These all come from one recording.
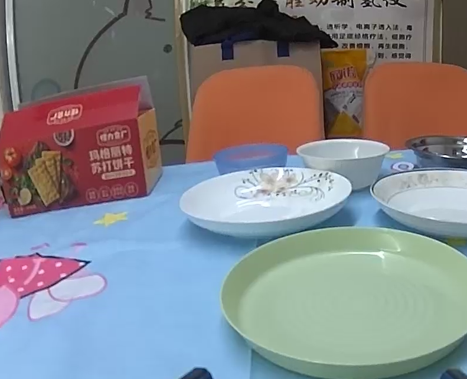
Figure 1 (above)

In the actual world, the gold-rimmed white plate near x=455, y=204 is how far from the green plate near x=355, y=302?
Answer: My estimate is 22.0 centimeters.
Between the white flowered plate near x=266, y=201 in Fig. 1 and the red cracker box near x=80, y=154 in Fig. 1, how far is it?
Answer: My estimate is 26.8 centimeters.
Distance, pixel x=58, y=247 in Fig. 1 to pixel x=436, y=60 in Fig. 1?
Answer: They're about 146.2 centimeters apart.
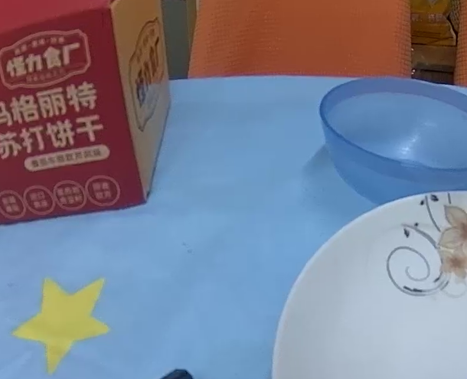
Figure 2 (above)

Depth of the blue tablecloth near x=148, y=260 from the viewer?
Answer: It's roughly 19.9 centimeters from the lens.
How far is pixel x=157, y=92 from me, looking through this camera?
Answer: Roughly 27.2 centimeters.
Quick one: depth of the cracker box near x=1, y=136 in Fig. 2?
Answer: Approximately 20.0 centimeters.
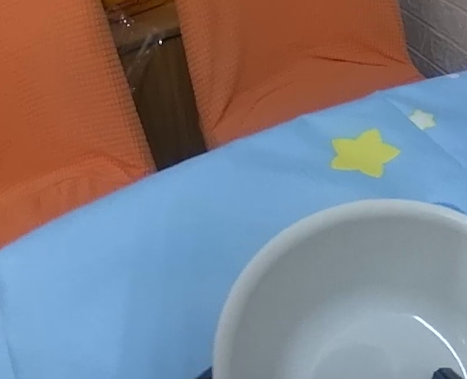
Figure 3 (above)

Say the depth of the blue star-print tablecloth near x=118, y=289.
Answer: It's about 18.7 centimeters away.
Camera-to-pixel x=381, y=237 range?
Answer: Pixel x=381, y=237 sits about 12.7 centimeters away.
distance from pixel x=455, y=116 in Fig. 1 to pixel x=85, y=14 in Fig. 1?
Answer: Roughly 140.1 centimeters.
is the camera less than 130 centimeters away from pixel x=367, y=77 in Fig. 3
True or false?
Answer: true
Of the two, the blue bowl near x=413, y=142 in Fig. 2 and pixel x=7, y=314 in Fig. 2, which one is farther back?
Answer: The blue bowl near x=413, y=142 in Fig. 2, it's more distant.
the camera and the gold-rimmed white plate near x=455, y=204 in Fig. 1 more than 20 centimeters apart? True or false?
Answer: true
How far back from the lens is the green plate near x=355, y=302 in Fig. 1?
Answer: Roughly 28.2 centimeters.
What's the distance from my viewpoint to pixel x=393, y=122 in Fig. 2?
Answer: I'd say 25.3 centimeters.
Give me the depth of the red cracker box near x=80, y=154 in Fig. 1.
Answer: The camera is 57.7 centimeters from the red cracker box near x=80, y=154 in Fig. 1.
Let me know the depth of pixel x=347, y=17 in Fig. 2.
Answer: 66.3 centimeters.
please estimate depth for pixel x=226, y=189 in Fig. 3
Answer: Pixel x=226, y=189 in Fig. 3 sits about 21.9 centimeters away.
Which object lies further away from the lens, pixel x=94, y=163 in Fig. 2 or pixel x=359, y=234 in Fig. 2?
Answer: I'd go with pixel x=94, y=163 in Fig. 2.
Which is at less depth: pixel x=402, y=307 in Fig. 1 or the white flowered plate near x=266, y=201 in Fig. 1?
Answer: Pixel x=402, y=307 in Fig. 1 is nearer.
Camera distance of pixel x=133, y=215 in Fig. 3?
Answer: 21.5 centimeters, roughly.
